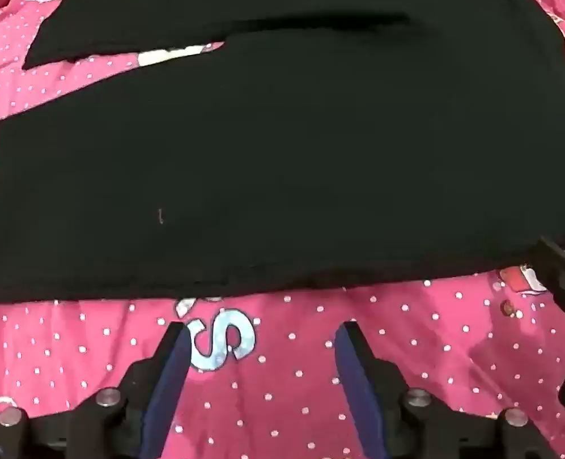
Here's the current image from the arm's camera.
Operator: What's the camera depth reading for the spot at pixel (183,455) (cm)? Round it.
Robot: It's 15 cm away.
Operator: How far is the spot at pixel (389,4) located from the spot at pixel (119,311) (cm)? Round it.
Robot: About 31 cm, straight-line.
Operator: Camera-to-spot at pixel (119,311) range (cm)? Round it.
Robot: About 18 cm.
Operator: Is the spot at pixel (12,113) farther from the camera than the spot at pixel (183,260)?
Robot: Yes.
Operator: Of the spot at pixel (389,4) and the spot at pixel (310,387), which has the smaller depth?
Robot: Looks like the spot at pixel (310,387).
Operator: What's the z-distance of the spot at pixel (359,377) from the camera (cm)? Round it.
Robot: Maybe 9 cm.
